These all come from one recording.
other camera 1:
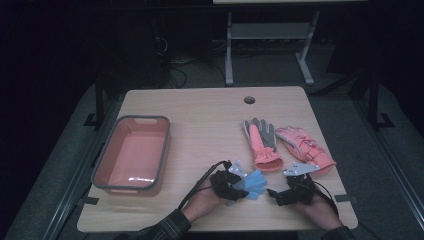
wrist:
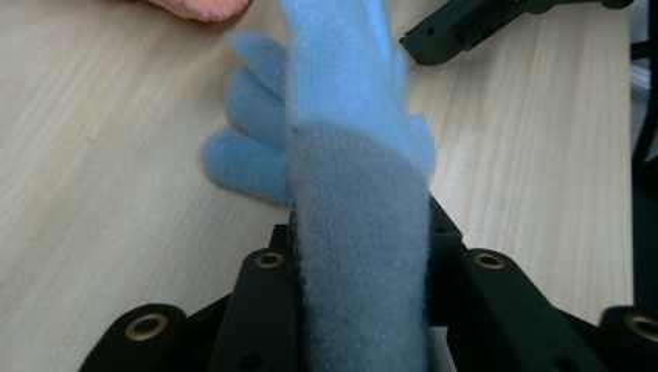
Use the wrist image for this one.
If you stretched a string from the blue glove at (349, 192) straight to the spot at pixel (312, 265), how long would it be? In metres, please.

Straight line: 0.017 m.

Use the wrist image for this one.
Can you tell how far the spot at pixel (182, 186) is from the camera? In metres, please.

The camera is 0.111 m from the spot at pixel (182, 186).

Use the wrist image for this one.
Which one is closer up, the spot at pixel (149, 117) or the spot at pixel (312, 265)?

That would be the spot at pixel (312, 265).

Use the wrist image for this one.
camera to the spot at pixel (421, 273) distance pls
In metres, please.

It's 0.072 m away.

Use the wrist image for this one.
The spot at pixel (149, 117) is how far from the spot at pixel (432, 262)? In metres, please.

Just about 0.105 m.

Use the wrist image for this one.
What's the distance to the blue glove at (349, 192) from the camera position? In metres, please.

Depth: 0.070 m.

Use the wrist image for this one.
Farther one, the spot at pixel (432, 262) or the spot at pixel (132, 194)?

The spot at pixel (132, 194) is the more distant one.

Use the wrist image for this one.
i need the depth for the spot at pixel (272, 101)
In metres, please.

About 0.098 m.

